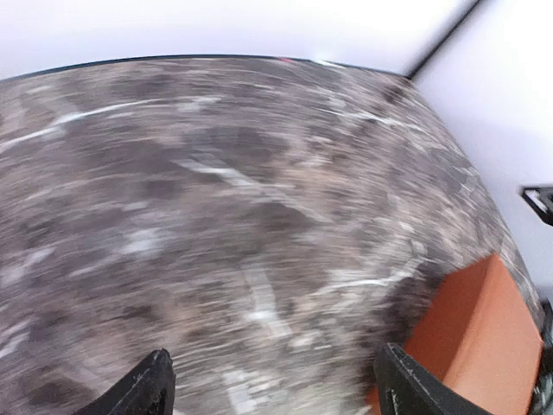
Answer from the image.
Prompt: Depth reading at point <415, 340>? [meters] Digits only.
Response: 0.277

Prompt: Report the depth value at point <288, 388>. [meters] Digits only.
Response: 0.217

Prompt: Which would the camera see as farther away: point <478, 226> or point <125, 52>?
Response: point <478, 226>

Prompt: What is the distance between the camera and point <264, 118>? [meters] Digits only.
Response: 0.359

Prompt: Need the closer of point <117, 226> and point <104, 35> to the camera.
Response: point <117, 226>

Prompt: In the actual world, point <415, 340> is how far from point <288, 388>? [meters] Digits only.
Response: 0.157

